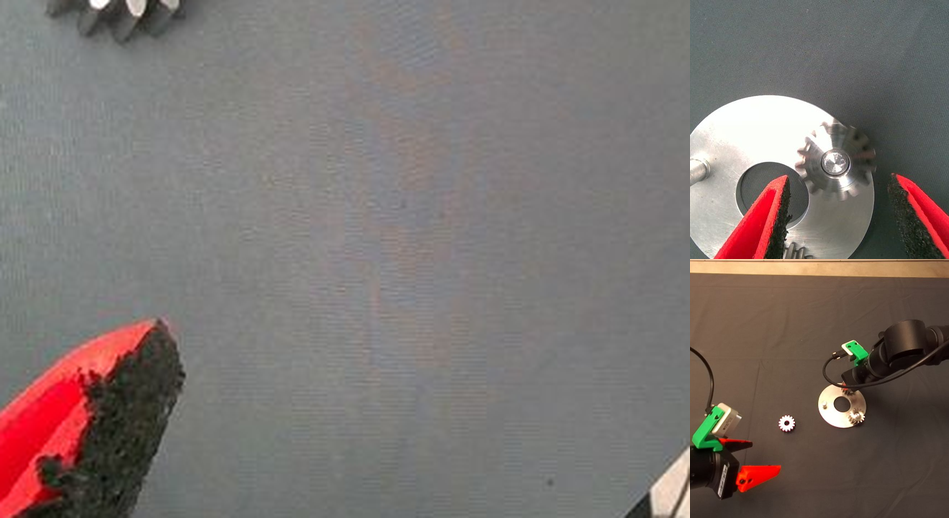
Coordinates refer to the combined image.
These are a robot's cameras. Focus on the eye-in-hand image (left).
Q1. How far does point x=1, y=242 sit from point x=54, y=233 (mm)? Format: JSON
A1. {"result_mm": 11}

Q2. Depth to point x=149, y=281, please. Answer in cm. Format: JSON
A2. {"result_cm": 22.4}

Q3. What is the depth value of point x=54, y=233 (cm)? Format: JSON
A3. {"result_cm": 21.7}

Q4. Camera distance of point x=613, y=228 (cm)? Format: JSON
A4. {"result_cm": 27.8}

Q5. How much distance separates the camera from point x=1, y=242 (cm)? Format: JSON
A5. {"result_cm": 21.3}

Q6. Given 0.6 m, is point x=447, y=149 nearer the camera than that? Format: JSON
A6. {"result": true}

